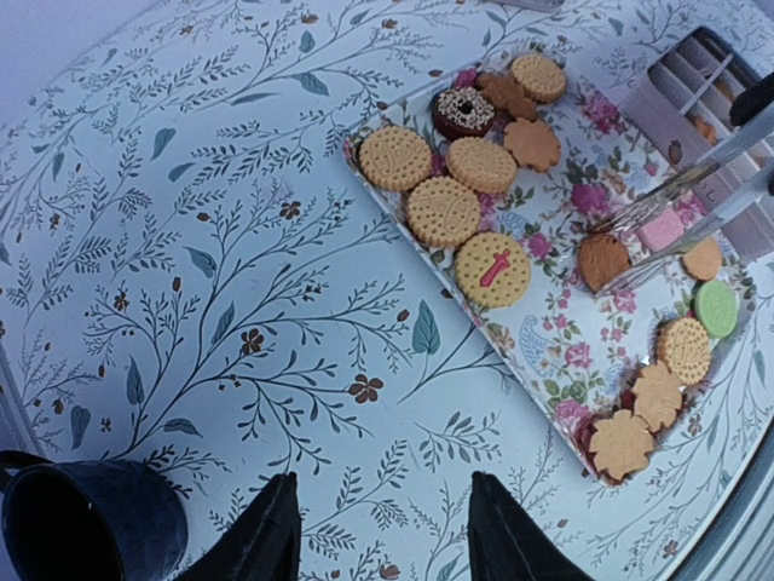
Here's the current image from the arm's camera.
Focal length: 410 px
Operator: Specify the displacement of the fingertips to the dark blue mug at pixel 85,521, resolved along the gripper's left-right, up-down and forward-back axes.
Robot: 6.4 inches to the left, 3.8 inches down and 1.0 inches forward to get there.
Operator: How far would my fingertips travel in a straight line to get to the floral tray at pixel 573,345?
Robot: 7.5 inches in a straight line.
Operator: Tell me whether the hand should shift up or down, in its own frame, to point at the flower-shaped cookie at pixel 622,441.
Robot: For pointing at the flower-shaped cookie at pixel 622,441, the required vertical shift in the tool frame is down.
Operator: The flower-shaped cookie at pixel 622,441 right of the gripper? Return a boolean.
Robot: True
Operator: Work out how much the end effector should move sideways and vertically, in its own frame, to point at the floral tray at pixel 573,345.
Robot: The in-plane displacement from the gripper axis to the floral tray at pixel 573,345 amounts to 4.7 inches to the right and 2.0 inches down.
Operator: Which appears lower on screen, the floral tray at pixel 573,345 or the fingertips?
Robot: In the image, the fingertips appear lower than the floral tray at pixel 573,345.
